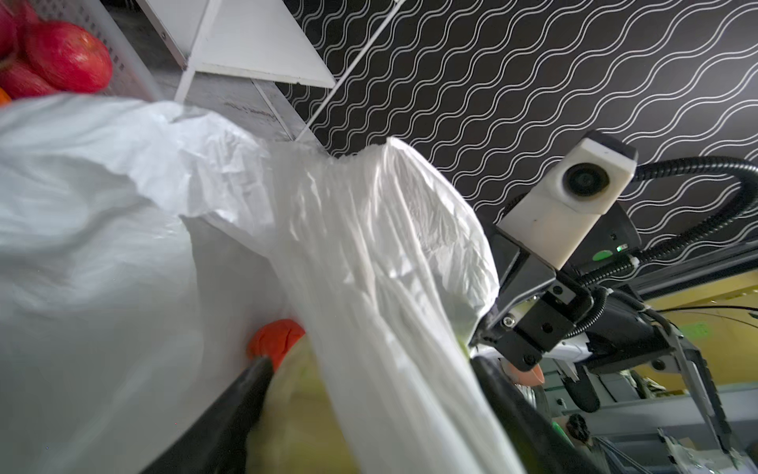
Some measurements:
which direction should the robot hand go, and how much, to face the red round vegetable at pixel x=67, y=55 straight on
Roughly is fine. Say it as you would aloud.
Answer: Left by twenty-nine centimetres; up by eleven centimetres
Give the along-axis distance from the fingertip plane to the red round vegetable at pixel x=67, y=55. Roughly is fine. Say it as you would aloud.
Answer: Twenty-four centimetres
